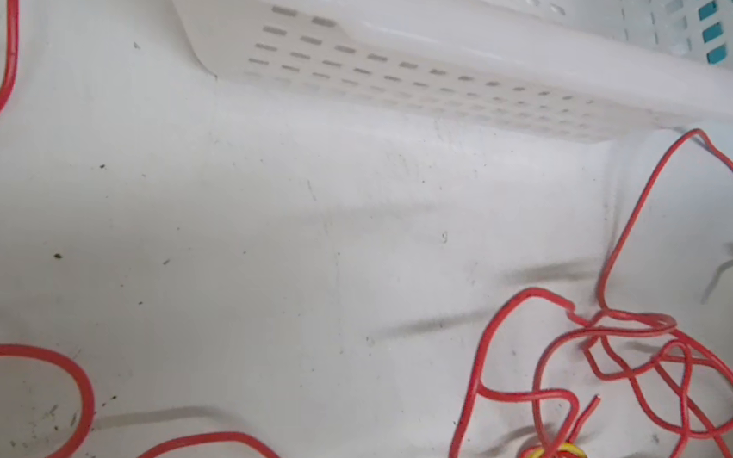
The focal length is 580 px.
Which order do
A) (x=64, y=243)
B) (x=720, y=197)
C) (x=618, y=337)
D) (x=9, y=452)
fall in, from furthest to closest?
(x=720, y=197) > (x=618, y=337) > (x=64, y=243) > (x=9, y=452)

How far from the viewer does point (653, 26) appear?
26.6 centimetres

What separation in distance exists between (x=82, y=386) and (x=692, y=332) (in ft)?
0.874

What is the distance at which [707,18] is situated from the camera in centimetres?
24.5

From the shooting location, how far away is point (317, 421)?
0.661 ft

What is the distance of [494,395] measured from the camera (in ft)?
0.743

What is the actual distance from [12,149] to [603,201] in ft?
0.801

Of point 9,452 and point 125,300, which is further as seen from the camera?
point 125,300

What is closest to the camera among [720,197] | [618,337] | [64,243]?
[64,243]

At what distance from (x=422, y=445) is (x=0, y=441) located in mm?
133

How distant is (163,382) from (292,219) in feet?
0.228

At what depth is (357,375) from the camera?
0.692ft

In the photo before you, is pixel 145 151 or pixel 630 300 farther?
pixel 630 300

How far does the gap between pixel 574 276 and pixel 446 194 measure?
0.071 m

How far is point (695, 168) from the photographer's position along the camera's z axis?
1.011ft

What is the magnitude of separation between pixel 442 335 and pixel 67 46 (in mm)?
166

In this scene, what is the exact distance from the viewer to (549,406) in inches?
9.24

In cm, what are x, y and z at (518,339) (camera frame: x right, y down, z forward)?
(6.5, 4.4, 23.8)

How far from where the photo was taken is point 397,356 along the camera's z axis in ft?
0.716

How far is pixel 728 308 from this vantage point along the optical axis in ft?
0.941

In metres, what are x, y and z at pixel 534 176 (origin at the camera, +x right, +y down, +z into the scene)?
(0.080, -0.022, 0.266)

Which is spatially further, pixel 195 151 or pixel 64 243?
pixel 195 151

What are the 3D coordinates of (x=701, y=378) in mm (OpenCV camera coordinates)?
(166, 69, 268)
